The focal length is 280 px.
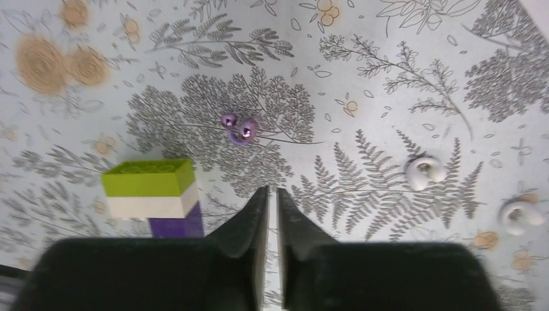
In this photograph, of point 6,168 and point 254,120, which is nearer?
point 254,120

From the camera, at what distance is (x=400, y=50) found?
0.190 metres

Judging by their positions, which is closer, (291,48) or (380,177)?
(291,48)

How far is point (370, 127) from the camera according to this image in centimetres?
21.0

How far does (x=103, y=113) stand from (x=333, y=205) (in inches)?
8.23

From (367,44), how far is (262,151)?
0.362ft

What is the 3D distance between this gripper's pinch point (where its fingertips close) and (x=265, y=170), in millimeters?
83

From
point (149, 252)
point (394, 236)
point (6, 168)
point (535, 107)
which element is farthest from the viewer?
point (6, 168)

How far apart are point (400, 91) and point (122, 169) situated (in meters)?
0.227

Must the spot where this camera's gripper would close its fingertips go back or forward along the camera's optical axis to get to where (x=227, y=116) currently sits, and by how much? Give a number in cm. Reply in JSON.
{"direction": "forward", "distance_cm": 6.9}

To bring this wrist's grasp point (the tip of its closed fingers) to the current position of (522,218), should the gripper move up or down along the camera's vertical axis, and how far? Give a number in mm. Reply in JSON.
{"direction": "down", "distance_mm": 29}

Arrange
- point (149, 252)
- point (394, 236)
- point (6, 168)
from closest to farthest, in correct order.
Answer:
point (149, 252)
point (394, 236)
point (6, 168)

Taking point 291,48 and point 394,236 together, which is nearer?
point 291,48

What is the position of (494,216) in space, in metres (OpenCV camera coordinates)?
(0.176, 0.047, 0.222)

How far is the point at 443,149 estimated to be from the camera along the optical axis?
0.209 metres

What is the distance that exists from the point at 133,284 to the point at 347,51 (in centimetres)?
19.8

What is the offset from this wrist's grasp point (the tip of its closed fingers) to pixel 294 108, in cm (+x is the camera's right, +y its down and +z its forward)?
(1.7, -5.7, 6.3)

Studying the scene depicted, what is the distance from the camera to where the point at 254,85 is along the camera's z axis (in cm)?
21.0

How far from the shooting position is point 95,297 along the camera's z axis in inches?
1.18

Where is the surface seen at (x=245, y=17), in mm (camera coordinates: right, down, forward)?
(-21, -99, 195)

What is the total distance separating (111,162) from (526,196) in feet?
1.126

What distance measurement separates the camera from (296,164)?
0.227 meters

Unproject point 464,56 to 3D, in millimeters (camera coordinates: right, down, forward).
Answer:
(128, -69, 187)

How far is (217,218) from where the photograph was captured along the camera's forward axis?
0.831 ft

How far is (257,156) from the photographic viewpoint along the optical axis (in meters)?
0.228

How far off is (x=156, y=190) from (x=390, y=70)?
7.61 inches

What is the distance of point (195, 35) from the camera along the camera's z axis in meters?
0.203
